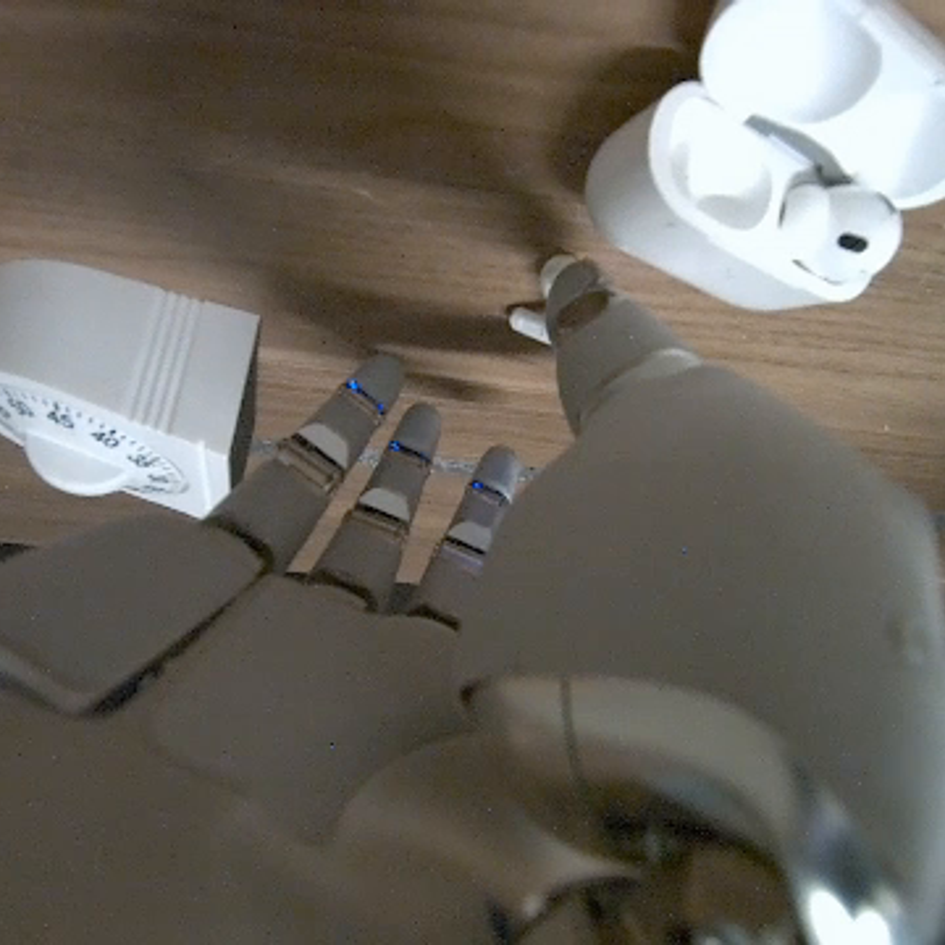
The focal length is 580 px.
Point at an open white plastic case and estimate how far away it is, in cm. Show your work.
Position in the image: (794, 158)
Endpoints: (700, 78), (897, 247)
Apparent size = sqrt((897 - 700)^2 + (247 - 78)^2) = 260 px
Physical size: about 4.7 cm
Depth = focal length * physical size / apparent size = 580 * 4.7 / 260 = 10.5 cm
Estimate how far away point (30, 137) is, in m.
0.132
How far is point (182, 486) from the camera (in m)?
0.199
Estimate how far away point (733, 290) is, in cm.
12.5
